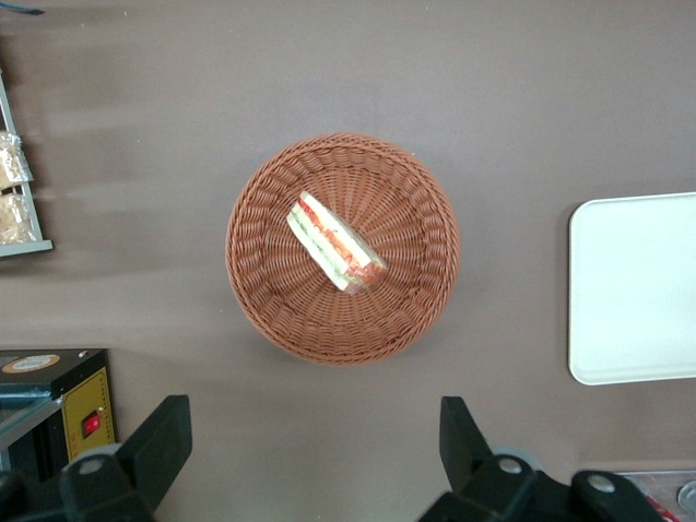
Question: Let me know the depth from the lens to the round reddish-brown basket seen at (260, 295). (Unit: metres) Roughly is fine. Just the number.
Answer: 0.56

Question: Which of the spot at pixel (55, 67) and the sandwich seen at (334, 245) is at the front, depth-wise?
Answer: sandwich seen at (334, 245)

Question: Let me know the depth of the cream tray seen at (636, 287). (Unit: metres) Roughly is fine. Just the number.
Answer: 0.59

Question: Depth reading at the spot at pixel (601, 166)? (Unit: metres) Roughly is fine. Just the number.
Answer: 0.57

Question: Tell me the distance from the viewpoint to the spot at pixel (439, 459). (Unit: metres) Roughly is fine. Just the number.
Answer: 0.63

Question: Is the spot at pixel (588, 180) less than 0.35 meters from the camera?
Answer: No.

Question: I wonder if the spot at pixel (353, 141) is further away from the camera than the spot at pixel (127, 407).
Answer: No.

